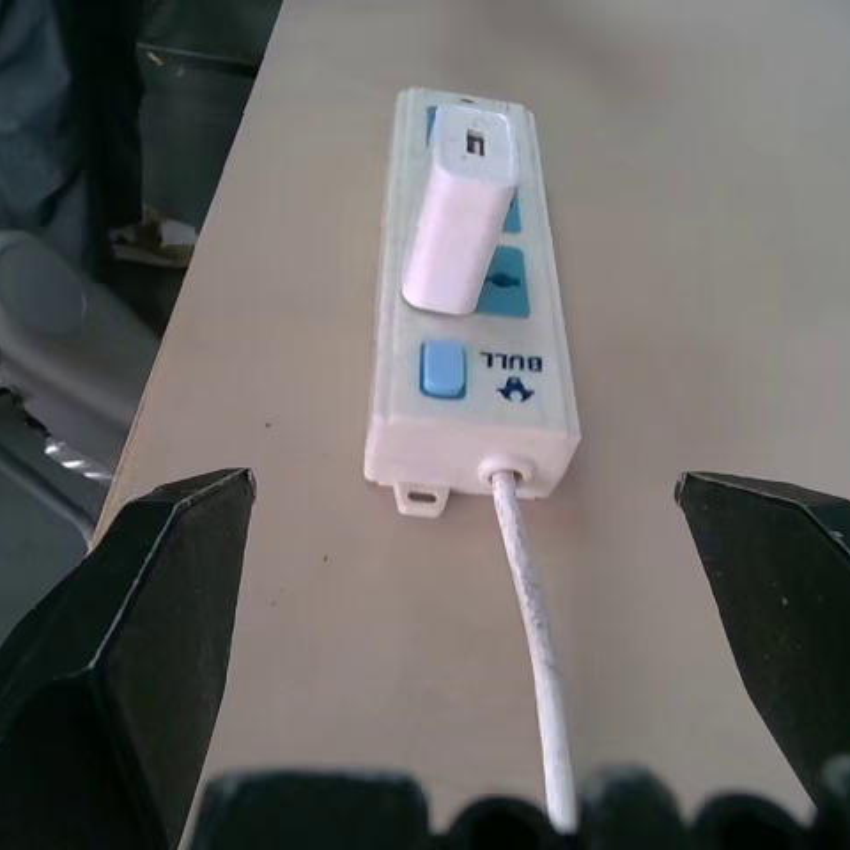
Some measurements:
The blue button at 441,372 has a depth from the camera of 0.184 meters.
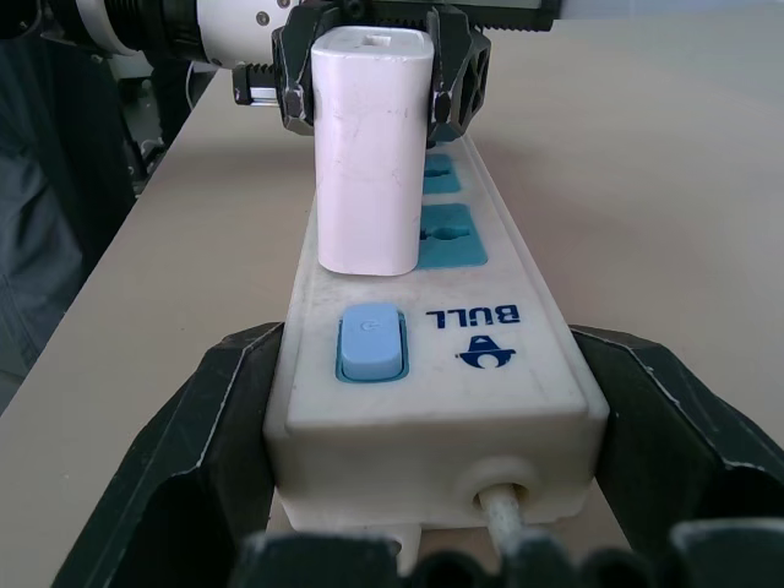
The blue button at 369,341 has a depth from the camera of 0.084 meters.
